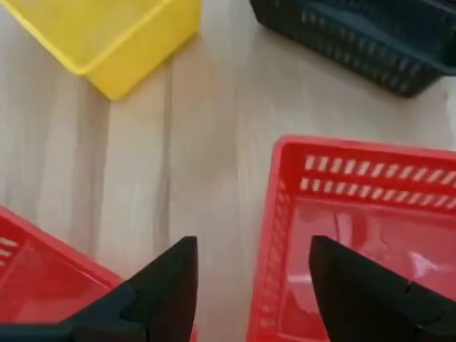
The along-axis distance from the fingertips to the yellow basket at x=110, y=29 works out to 22.3 cm.
Lining the jaws up with the yellow basket at x=110, y=29 requires a translation of 9.9 cm left and 7.5 cm up.
Relative to the gripper, the black basket at x=406, y=34 is on the right.
The forward offset of the black basket at x=406, y=34 from the gripper's fingertips along the tool axis is 17.8 cm.
To point right at the black basket at x=406, y=34, the image-frame shift for the gripper is up.
